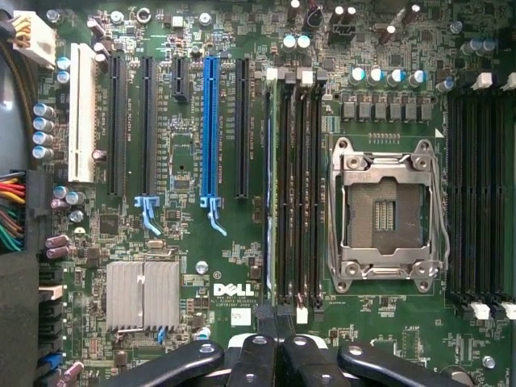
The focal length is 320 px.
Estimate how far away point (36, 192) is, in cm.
19.3
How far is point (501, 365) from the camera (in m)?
0.219
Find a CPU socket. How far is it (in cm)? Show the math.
Position in the image: (385, 221)
Endpoints: (388, 153), (388, 279)
Size in the image = 279 - 153 = 126 px
Physical size ≈ 8.5 cm
Distance from the camera = focal length × physical size / size in the image = 320 × 8.5 / 126 = 21.6 cm
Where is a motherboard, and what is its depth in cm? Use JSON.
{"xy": [301, 160], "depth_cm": 21.3}
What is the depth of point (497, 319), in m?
0.203
